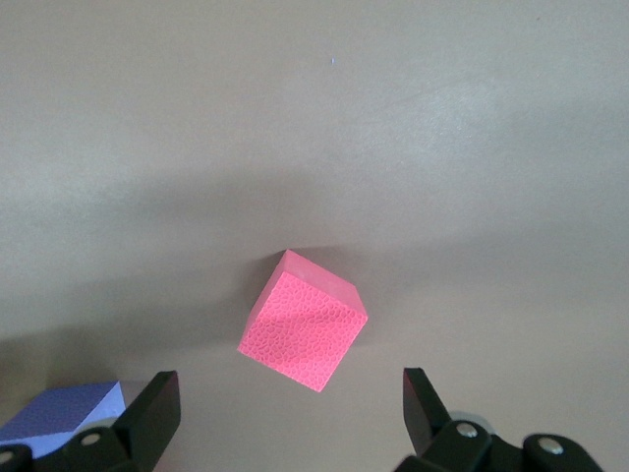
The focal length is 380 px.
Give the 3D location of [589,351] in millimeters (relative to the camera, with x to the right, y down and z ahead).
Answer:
(226, 94, 312)

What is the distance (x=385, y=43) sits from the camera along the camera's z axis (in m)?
0.26

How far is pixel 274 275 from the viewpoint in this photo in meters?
0.26

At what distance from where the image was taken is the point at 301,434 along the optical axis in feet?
1.04

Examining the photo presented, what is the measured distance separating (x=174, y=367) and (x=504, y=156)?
0.987 ft

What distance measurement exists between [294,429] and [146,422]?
22.3 cm

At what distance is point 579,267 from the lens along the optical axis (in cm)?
29.8

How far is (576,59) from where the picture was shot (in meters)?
0.27

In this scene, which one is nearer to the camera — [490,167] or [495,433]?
[490,167]

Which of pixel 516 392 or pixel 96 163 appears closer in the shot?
pixel 96 163

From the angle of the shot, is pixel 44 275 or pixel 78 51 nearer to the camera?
pixel 78 51

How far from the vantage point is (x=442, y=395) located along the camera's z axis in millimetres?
314

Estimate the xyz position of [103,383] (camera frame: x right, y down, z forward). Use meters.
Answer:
(-0.169, 0.116, 0.299)

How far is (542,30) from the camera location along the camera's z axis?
26.5 centimetres

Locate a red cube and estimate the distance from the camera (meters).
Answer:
[303,332], 0.234 meters

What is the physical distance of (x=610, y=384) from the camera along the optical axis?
319 millimetres

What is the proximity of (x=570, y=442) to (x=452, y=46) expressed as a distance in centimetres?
25.3

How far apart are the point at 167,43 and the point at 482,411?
37.4 centimetres
